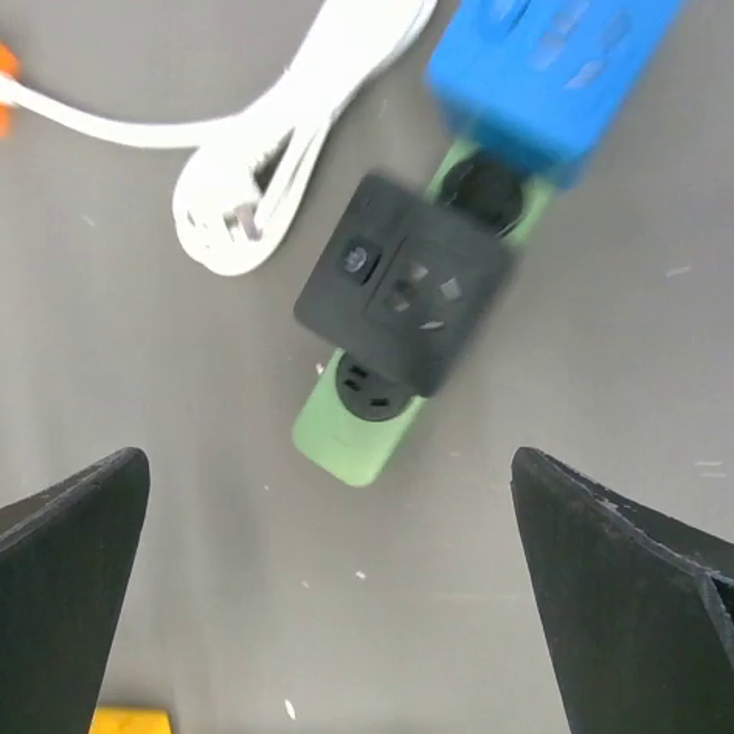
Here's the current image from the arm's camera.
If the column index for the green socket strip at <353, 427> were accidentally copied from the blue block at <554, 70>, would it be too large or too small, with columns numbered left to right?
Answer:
too large
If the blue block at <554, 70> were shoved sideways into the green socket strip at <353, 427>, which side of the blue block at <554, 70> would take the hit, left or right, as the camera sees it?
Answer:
left
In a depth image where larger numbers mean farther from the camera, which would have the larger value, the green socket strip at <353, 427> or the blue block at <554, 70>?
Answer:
the green socket strip
